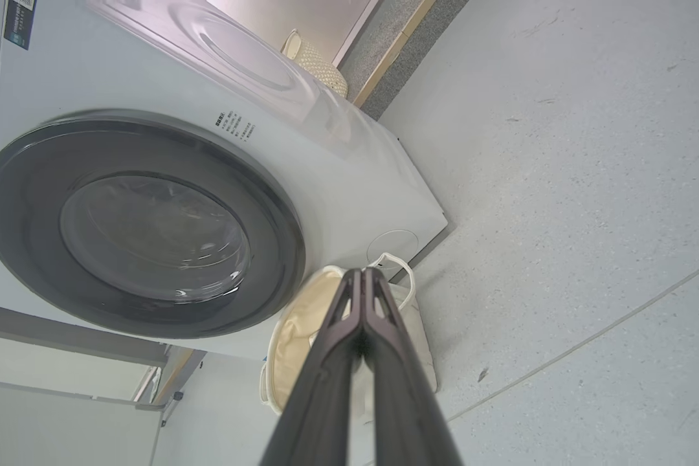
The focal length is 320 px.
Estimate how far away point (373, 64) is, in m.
1.061
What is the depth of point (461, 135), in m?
0.766
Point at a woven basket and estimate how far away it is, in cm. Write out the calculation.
Pixel: (317, 62)
Edges: (287, 39), (345, 95)
Size in the image = sqrt((345 - 287)^2 + (95 - 39)^2) = 81 px
Actual size: about 25.1 cm
Depth = focal length * actual size / size in the image = 320 * 25.1 / 81 = 99.2 cm
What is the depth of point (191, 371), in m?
1.927
